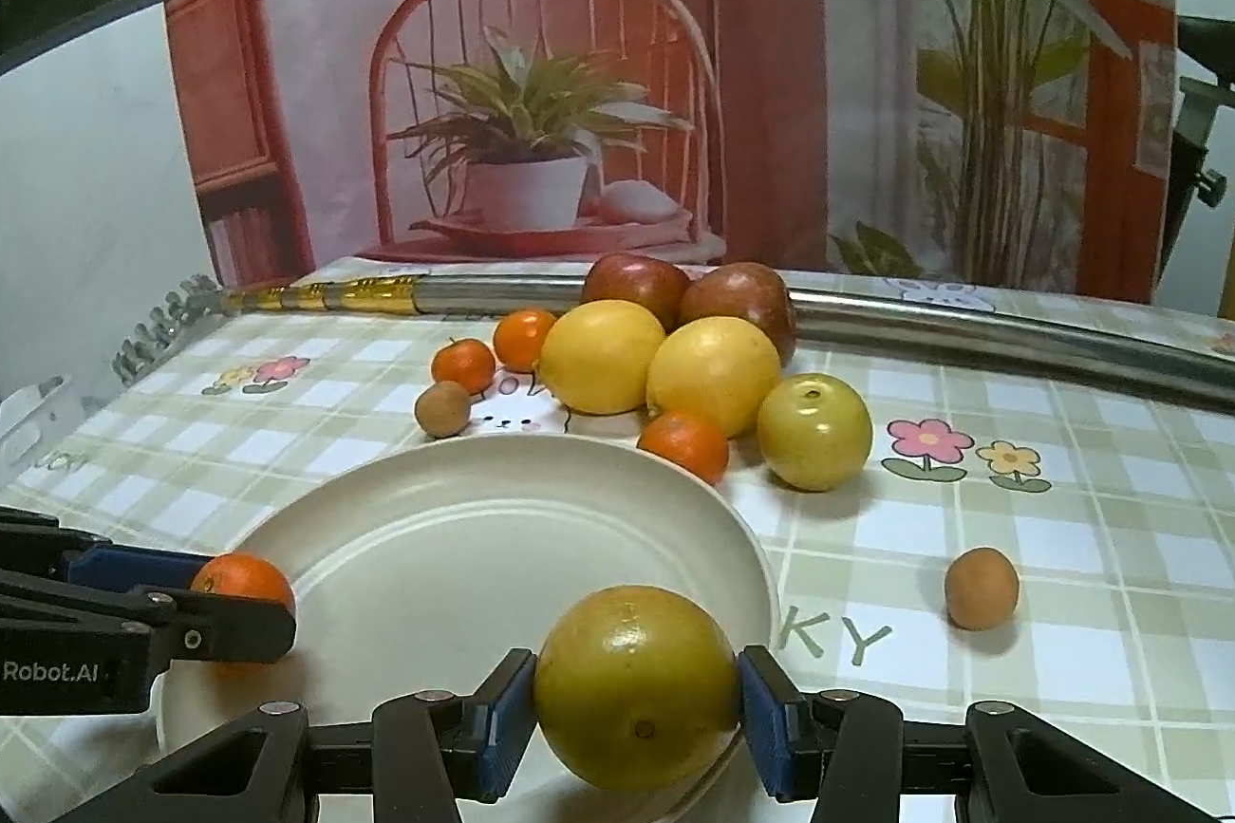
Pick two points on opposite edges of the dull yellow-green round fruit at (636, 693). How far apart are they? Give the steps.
Physical size ~ 4.0 cm
Opposite edges: (625, 584), (646, 790)
Apparent size = sqrt((646 - 625)**2 + (790 - 584)**2) = 207 px
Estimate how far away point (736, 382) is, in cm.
29.6
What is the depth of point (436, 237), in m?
0.804
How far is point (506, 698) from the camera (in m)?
0.112
